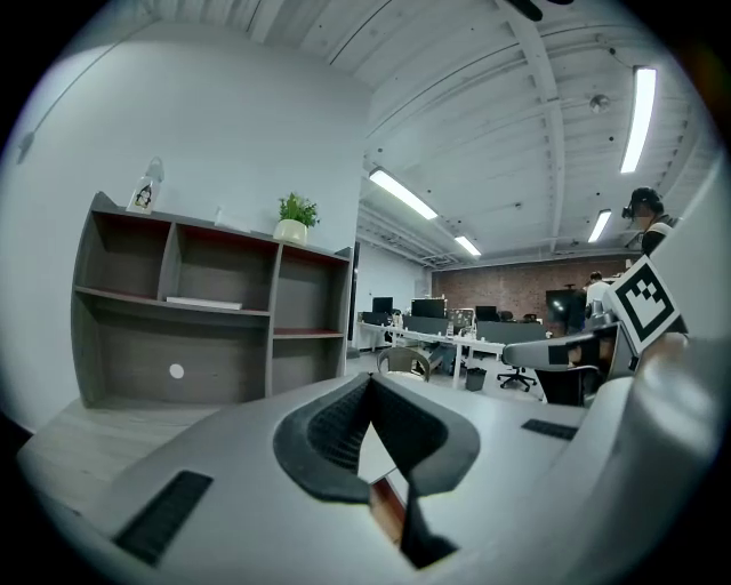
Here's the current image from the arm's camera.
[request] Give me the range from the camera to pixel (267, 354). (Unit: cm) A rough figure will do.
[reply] Roughly 42 centimeters.
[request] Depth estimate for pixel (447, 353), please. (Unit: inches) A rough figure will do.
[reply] Close to 103 inches.
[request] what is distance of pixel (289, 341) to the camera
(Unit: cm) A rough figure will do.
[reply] Approximately 57 centimeters.
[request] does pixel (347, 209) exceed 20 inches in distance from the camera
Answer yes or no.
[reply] yes
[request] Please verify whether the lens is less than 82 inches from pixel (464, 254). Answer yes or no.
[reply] no
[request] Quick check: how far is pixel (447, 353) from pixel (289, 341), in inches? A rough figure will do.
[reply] Just about 109 inches.
